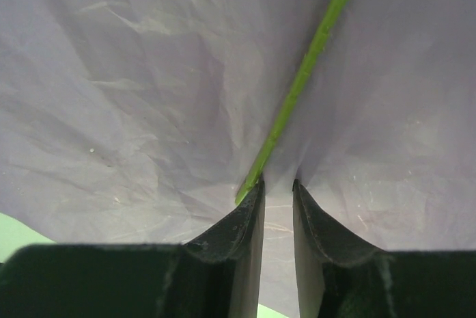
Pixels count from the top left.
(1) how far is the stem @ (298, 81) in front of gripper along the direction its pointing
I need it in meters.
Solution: 0.017 meters
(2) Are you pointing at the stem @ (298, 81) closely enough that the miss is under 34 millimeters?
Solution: no
